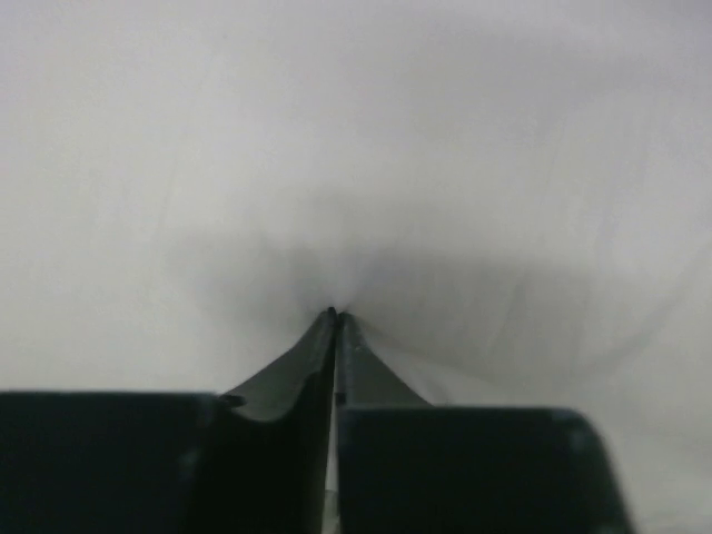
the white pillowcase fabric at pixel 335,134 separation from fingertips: 6.3 centimeters
